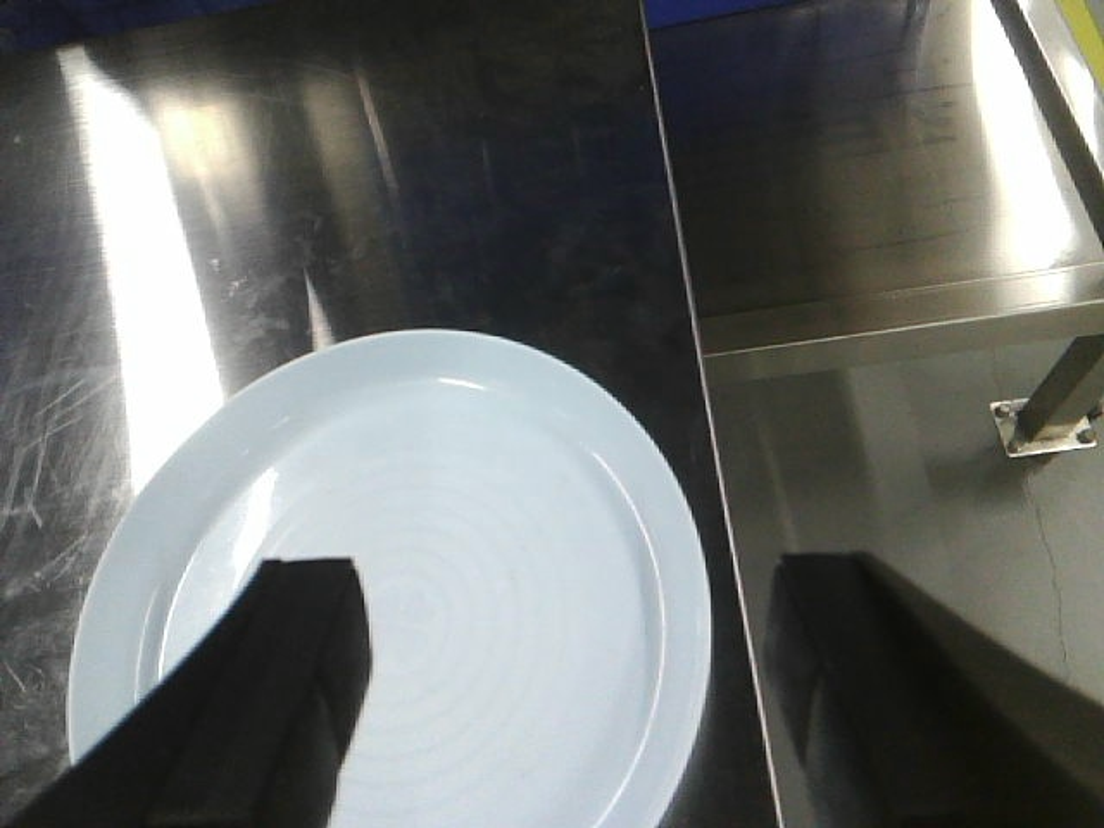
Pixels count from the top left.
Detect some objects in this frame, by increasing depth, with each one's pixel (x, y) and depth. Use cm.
- white plate: [528, 559]; 26.2 cm
- stainless steel table: [190, 211]; 36.8 cm
- stainless steel table: [858, 181]; 83.3 cm

